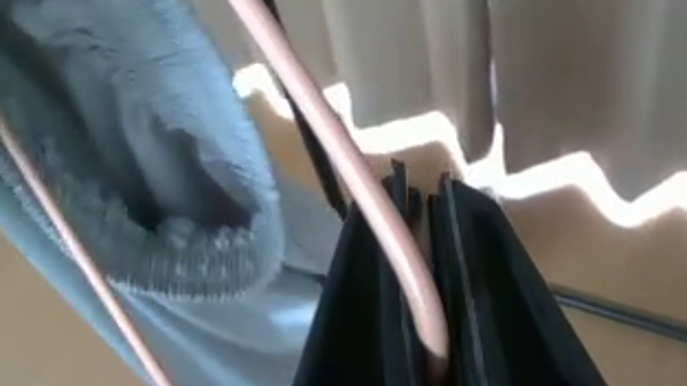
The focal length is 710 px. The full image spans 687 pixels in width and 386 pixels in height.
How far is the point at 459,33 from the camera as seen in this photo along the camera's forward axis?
95.1 centimetres

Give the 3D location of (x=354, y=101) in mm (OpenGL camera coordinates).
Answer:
(17, 143, -1143)

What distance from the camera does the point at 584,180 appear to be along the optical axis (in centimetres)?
111.2

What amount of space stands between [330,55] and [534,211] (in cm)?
39.3

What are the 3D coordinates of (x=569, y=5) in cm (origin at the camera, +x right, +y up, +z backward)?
(26.2, 21.7, -83.5)

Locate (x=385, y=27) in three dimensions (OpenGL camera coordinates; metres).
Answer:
(0.055, 0.219, -0.963)

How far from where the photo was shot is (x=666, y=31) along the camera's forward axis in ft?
2.608

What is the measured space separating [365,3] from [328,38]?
0.423 feet

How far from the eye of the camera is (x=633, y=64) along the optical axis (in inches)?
34.44

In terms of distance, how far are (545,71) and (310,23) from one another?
34.1 centimetres

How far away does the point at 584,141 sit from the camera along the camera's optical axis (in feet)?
3.499

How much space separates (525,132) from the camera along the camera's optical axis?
1069mm

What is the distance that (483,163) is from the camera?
3.846 ft

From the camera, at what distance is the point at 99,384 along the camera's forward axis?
115.3 cm

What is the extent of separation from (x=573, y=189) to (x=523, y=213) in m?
0.086

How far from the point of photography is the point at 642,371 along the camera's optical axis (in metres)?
0.967
